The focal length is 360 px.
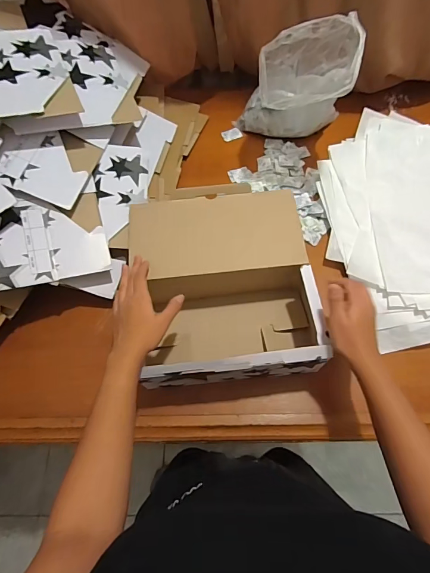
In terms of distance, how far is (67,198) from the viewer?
596 mm

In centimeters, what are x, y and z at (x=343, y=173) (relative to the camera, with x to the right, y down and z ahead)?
(24.9, -21.8, 69.4)

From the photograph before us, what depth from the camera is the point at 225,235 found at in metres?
0.596

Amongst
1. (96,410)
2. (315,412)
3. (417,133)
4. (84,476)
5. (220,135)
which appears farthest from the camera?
(220,135)

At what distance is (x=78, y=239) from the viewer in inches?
23.44

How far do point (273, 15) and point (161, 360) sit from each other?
0.691 metres

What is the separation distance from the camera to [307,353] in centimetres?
49.1

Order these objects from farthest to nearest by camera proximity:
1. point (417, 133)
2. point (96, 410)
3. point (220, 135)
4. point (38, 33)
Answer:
point (220, 135) → point (417, 133) → point (38, 33) → point (96, 410)

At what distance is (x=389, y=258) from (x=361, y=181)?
171 millimetres

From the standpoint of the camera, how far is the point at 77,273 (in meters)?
0.585

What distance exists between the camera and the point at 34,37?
625 mm

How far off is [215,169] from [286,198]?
0.227 meters

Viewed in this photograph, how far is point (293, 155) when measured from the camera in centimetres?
75.5

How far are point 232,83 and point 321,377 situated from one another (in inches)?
28.59

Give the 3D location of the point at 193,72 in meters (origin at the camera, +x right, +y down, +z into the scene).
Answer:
(-0.053, -0.518, 0.867)

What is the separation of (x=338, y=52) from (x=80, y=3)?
512 mm

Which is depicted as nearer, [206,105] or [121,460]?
[121,460]

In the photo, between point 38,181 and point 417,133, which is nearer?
point 38,181

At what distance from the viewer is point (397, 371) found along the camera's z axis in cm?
58.8

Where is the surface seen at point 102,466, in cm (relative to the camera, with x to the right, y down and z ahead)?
(-11.7, 18.6, 37.2)

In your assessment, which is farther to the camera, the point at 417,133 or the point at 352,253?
the point at 417,133

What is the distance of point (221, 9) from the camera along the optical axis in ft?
2.240

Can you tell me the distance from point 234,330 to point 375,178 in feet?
1.339
